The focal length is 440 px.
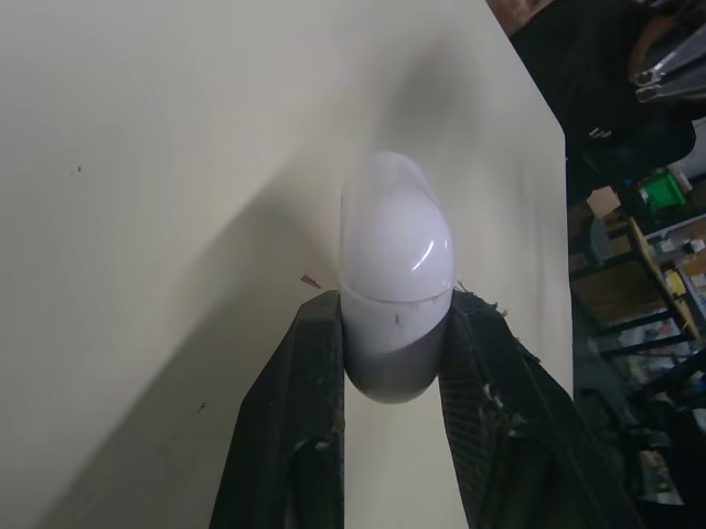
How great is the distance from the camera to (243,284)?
0.351 feet

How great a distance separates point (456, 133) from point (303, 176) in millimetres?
159

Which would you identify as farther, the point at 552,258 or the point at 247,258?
the point at 552,258

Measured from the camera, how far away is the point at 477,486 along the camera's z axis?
66 millimetres

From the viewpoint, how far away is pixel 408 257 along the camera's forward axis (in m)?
0.070

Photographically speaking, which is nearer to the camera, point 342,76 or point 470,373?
point 470,373

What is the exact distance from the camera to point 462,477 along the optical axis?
0.235 feet

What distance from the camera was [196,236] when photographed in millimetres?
103

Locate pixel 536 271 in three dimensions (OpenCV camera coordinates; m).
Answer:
(0.125, 0.005, 0.297)

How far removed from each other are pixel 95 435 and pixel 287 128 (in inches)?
4.12

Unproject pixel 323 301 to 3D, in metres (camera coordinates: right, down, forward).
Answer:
(-0.006, 0.007, 0.080)

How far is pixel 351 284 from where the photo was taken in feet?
0.239

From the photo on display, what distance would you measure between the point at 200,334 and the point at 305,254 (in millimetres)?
42

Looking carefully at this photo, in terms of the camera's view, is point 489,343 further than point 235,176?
No

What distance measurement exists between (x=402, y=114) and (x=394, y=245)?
0.168 meters

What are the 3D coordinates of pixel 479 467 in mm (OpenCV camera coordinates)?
(19, 31, 65)

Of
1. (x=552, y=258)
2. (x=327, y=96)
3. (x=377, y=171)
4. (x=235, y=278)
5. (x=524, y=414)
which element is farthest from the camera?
(x=552, y=258)

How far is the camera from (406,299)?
2.76 inches

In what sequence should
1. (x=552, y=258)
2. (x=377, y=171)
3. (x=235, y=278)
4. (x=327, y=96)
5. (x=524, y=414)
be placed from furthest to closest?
(x=552, y=258), (x=327, y=96), (x=235, y=278), (x=377, y=171), (x=524, y=414)

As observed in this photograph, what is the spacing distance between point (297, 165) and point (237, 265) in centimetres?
4.7

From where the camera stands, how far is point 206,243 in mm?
104

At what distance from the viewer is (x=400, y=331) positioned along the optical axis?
73mm
